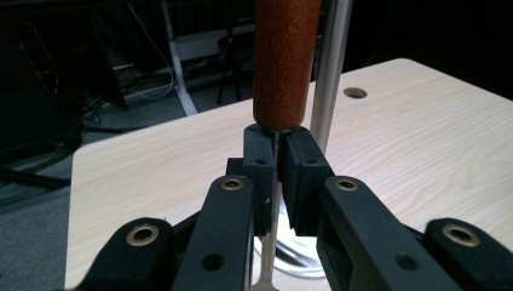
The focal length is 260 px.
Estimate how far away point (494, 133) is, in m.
0.456
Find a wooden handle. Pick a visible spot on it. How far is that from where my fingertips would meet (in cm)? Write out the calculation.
Where the fingertips would meet: pixel (278, 163), depth ≈ 11.4 cm
Wooden handle: pixel (287, 17), depth ≈ 7.8 cm
Ahead = object depth - fingertip depth = 7.8 - 11.4 = -3.6 cm
Right of the fingertips ≈ 0.0 cm
Down from the fingertips ≈ -4.6 cm
Straight-line distance = √(ahead² + right² + down²) = √((-3.6)² + 0.0² + (-4.6)²) = 5.8 cm
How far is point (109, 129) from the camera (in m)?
1.633
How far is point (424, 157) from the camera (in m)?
0.417
